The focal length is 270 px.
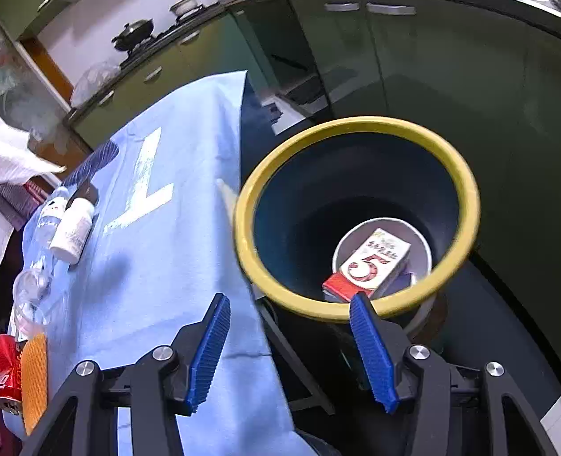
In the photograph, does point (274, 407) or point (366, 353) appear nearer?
point (366, 353)

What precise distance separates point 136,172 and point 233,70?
62.59 inches

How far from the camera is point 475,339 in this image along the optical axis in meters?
0.605

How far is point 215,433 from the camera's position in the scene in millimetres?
123

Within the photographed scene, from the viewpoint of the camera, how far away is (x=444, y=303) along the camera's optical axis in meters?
0.434

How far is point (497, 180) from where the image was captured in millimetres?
441

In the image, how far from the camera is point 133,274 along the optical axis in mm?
227

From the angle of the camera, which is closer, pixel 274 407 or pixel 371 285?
pixel 274 407

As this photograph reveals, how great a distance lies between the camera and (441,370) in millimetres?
61

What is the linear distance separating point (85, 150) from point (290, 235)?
72.27 inches

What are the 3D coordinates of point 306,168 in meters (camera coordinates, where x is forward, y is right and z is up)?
(0.333, 0.032, 0.073)

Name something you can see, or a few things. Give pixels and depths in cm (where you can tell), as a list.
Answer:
- red can [5,372]
- carton [371,267]: 30.5 cm
- yellow-rimmed bin [360,128]: 29.8 cm

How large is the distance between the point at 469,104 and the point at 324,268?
0.430 meters

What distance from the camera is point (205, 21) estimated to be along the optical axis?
1295 mm

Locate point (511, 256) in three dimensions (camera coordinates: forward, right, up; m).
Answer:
(0.503, 0.583, -0.068)

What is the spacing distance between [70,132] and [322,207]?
186.1cm

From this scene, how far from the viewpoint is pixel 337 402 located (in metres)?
0.676

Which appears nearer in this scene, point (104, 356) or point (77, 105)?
point (104, 356)
